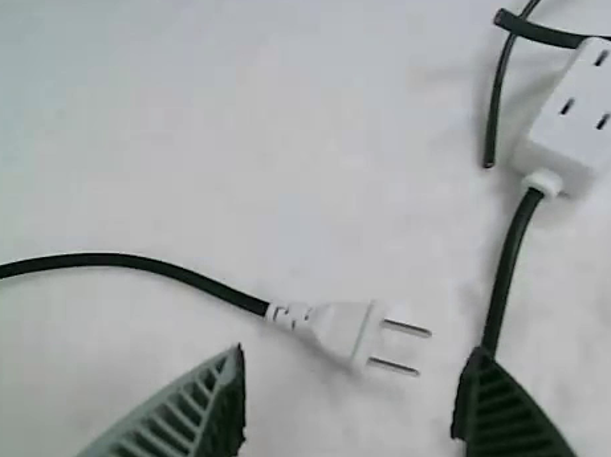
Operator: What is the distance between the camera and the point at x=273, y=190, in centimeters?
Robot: 23.2cm
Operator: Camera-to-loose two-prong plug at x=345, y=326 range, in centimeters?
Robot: 18.9cm
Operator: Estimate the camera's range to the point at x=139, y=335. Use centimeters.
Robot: 21.2cm
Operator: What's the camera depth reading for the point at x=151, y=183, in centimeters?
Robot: 24.4cm
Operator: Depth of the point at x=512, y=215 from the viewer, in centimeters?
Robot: 21.0cm
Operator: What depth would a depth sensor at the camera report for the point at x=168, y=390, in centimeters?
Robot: 10.6cm
